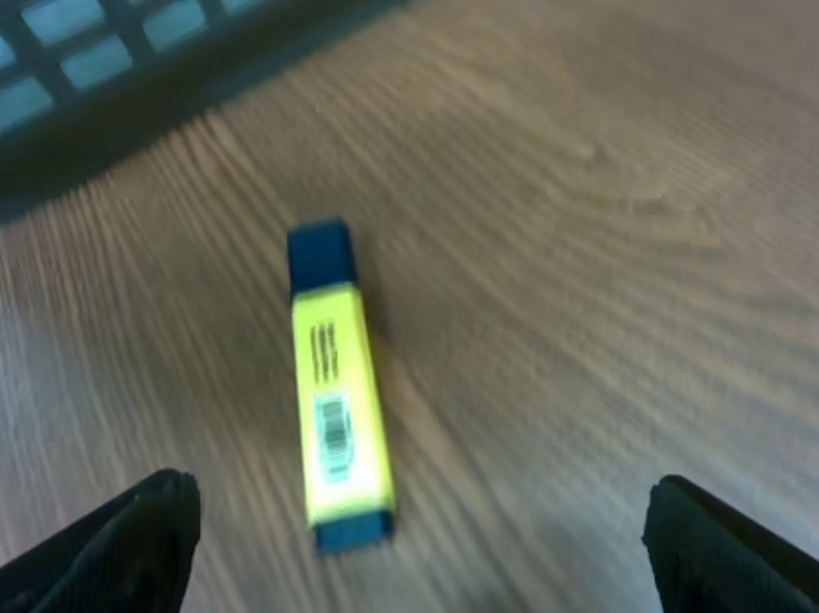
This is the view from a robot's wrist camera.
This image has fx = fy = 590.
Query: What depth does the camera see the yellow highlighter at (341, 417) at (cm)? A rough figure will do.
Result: 18 cm
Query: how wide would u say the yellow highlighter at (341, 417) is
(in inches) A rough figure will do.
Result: 1 in
